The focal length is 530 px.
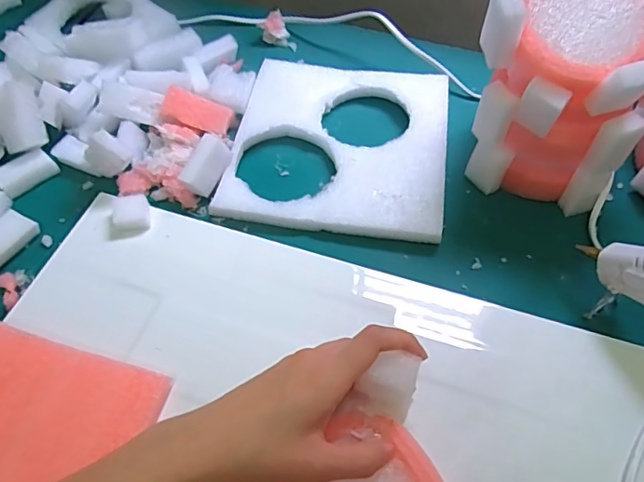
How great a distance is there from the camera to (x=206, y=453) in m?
0.25

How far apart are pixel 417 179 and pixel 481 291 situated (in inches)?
3.98

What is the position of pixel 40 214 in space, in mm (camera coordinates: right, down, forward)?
(-219, -21, 421)

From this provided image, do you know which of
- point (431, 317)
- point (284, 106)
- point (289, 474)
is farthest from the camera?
point (284, 106)

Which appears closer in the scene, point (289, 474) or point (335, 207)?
point (289, 474)

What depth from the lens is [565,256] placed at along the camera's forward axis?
392mm

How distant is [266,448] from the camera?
250mm

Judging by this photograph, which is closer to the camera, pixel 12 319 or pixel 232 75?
pixel 12 319

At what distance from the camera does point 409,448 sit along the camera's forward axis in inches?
11.09

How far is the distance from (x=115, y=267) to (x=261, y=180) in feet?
0.42

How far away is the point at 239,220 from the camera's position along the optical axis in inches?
16.13

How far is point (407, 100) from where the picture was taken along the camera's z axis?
1.533 ft

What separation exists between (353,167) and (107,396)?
0.794 ft

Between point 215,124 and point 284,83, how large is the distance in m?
0.08

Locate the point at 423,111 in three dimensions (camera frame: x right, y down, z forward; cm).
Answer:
(8.8, -11.3, 45.4)

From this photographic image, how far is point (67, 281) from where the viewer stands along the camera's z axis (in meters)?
0.38

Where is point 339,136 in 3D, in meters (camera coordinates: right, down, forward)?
(0.016, -0.092, 0.461)

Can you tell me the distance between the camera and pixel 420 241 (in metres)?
0.40

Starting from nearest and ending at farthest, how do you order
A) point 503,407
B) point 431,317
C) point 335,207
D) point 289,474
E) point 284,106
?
point 289,474 < point 503,407 < point 431,317 < point 335,207 < point 284,106

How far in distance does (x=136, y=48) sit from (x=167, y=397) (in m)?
0.32

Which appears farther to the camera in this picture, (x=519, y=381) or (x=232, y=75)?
(x=232, y=75)

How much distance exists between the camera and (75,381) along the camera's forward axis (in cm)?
31.7

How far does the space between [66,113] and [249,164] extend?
6.12 inches
